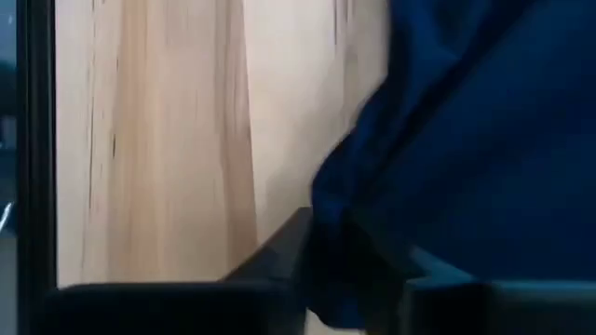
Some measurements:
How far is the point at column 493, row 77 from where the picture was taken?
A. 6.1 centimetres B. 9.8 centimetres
B. 9.8 centimetres
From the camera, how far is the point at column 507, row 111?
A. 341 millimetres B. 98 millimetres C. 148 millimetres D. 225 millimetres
B. 98 millimetres
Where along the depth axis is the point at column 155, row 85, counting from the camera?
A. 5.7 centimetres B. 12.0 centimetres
B. 12.0 centimetres
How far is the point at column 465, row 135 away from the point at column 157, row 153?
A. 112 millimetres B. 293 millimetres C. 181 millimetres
A. 112 millimetres
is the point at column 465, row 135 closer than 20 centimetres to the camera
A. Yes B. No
A. Yes
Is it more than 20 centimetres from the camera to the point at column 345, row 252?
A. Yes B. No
B. No
